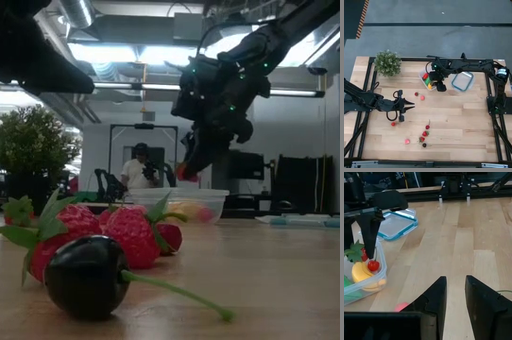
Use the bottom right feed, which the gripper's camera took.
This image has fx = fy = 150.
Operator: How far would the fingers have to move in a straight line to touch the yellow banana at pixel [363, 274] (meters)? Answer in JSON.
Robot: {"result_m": 0.25}
